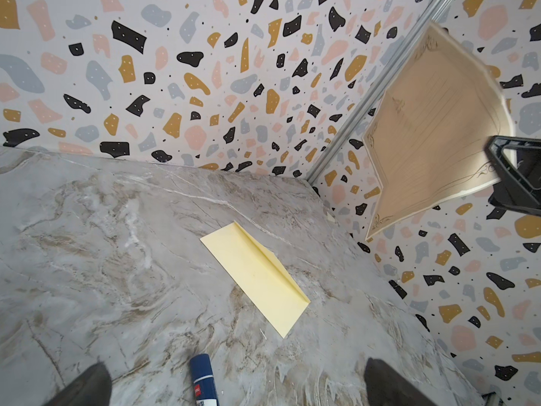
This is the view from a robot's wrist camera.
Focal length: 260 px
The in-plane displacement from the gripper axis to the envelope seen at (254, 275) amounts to 1.4 inches right and 7.7 inches down.
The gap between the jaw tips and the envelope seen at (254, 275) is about 15.4 inches.
